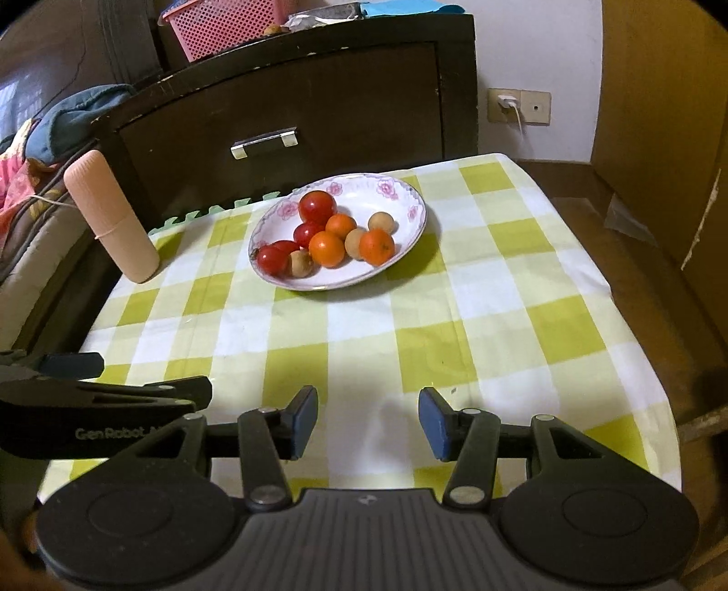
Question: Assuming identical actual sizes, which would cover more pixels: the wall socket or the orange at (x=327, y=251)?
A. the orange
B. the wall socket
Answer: A

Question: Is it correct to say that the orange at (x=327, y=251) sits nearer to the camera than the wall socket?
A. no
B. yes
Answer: B

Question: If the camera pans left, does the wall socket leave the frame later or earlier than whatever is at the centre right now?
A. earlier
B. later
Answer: A

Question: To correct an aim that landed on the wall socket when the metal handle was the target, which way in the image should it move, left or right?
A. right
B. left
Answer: B

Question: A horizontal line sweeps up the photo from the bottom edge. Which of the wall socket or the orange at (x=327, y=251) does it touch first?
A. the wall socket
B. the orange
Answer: B

